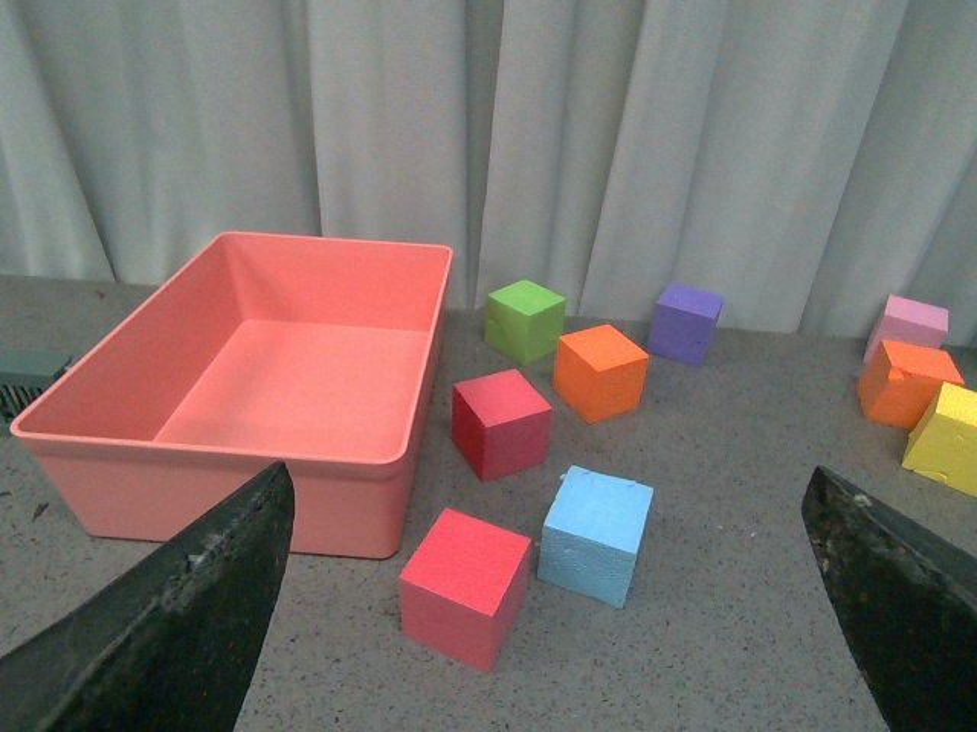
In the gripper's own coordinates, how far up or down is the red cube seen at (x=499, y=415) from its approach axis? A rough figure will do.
Down by 0.20 metres
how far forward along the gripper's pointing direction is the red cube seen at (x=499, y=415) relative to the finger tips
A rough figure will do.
Approx. 0.31 metres
